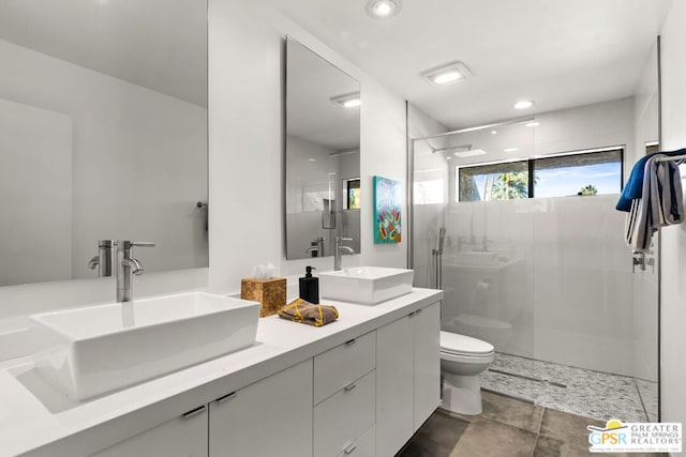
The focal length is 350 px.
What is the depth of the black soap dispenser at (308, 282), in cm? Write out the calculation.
Endpoints: (309, 265), (308, 302)
Real size ≈ 18.0 cm
Size in pixels = √((309 - 308)² + (302 - 265)²) = 37 px
Depth = focal length × real size / size in pixels = 350 × 18.0 / 37 = 170.3 cm
